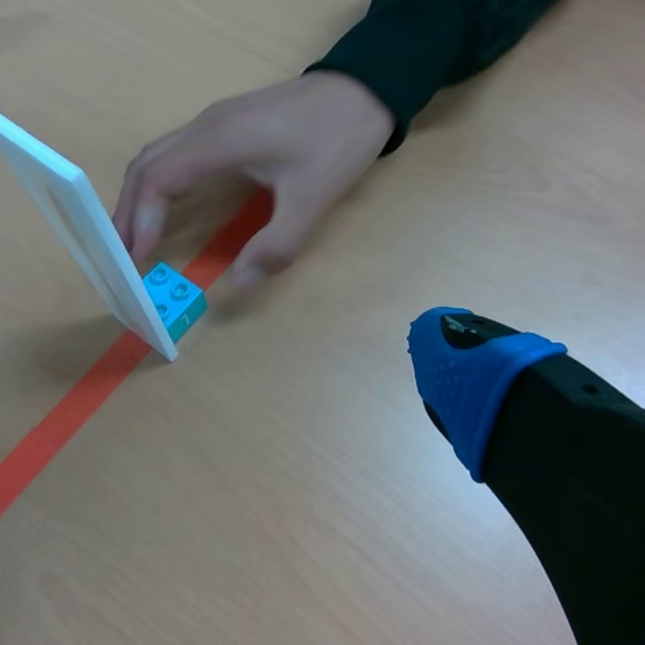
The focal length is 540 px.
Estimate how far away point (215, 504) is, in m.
0.26
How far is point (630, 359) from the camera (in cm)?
26.3
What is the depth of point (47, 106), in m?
0.40
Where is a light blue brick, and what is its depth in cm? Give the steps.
Pixel: (181, 303)
Endpoints: (160, 263), (191, 325)
Size in pixels = √((191 − 160)² + (325 − 263)²) = 69 px
Real size ≈ 4.0 cm
Depth = focal length × real size / size in pixels = 540 × 4.0 / 69 = 31.3 cm
